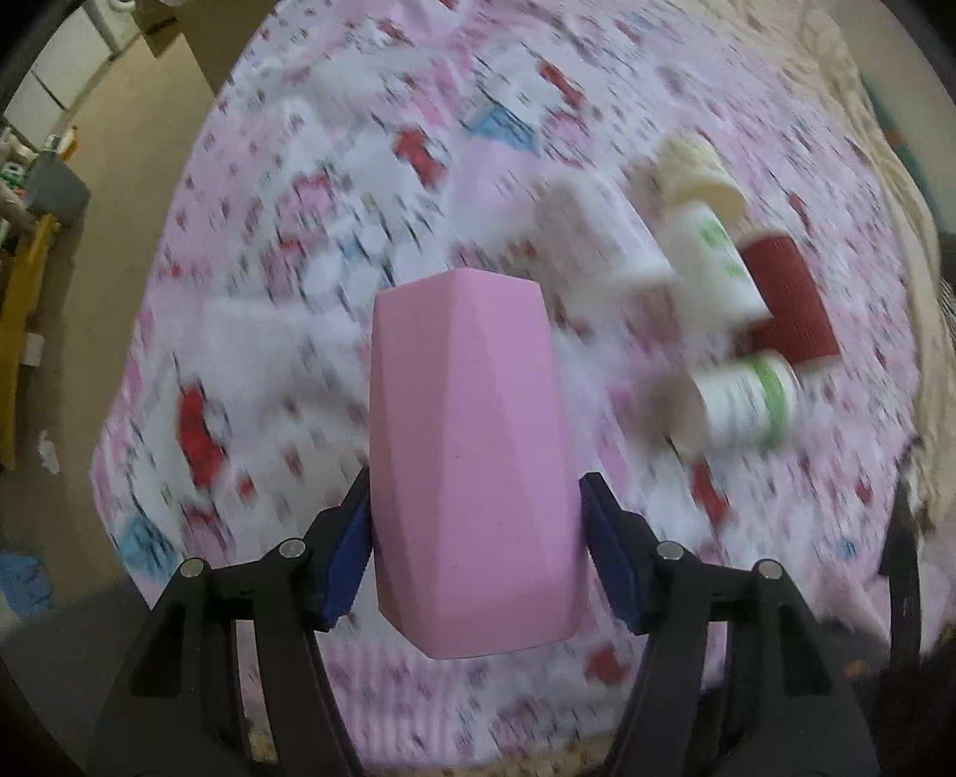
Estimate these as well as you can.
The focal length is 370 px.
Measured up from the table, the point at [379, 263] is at 0 mm.
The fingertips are 62 mm off the table.
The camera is 190 mm above the table.
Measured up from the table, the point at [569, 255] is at 40 mm.
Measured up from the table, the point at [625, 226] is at 60 mm.
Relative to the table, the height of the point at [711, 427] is 48 mm.
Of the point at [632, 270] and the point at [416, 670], the point at [416, 670] is lower.
